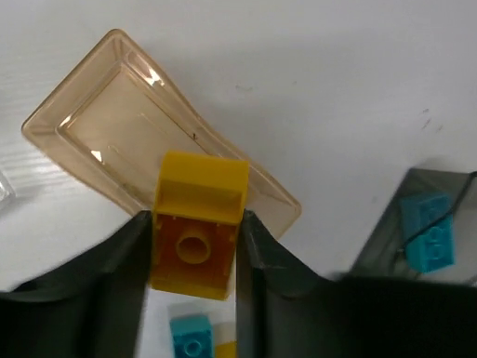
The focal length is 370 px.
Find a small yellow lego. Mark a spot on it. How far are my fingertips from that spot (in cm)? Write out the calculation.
Where the fingertips would meet: at (184, 220), depth ≈ 14.9 cm
Small yellow lego: at (201, 189), depth ≈ 13.5 cm
Forward = object depth − fingertip depth = 13.5 − 14.9 = -1.4 cm
Right of the fingertips ≈ 0.7 cm
Down from the fingertips ≈ -1.3 cm
Straight-line distance = √(forward² + right² + down²) = √((-1.4)² + 0.7² + (-1.3)²) = 2.0 cm
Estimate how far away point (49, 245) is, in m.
0.277
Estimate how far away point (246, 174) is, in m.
0.139
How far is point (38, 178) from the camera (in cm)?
26.9
